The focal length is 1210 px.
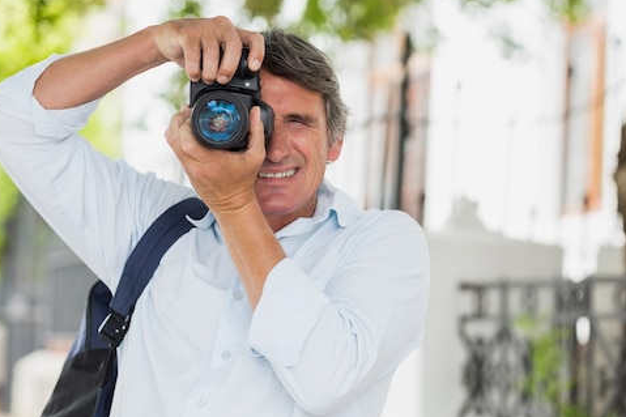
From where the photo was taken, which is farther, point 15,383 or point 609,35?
point 15,383

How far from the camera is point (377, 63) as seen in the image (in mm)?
11468

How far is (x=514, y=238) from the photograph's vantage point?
6.20 metres

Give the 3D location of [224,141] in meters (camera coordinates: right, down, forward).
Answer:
(-0.15, -0.11, 2.03)

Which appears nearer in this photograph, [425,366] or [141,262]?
[141,262]

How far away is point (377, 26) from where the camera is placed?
8.45 meters

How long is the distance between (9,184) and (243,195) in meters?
12.3

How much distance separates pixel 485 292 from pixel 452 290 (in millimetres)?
168

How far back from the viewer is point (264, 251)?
6.68 feet

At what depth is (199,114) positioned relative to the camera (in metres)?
2.06

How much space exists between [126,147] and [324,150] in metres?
9.74

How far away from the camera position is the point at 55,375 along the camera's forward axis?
31.4 ft

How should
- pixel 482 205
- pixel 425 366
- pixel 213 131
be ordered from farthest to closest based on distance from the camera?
pixel 482 205 > pixel 425 366 > pixel 213 131

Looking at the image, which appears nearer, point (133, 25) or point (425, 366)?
point (425, 366)

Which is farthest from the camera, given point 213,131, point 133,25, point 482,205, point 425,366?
point 133,25

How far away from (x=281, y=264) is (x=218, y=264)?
1.05 feet

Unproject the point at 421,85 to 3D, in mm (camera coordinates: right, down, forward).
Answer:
(944, -1069, 10536)

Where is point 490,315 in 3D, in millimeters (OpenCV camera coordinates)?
(847, 511, 5806)

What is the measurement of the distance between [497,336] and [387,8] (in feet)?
11.2

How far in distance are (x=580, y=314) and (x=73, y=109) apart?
3625mm

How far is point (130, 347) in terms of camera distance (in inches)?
88.8

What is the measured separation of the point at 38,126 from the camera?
2.30m

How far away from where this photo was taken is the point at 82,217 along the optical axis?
2.40 m
